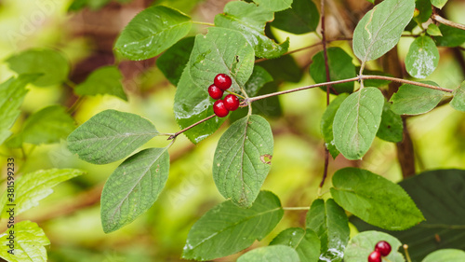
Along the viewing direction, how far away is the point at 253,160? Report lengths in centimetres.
about 22.9 centimetres

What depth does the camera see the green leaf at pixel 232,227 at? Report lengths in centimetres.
about 27.3 centimetres

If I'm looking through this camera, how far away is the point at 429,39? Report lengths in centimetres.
about 25.1 centimetres

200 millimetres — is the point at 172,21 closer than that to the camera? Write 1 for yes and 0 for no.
0

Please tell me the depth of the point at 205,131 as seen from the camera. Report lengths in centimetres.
about 25.8 centimetres

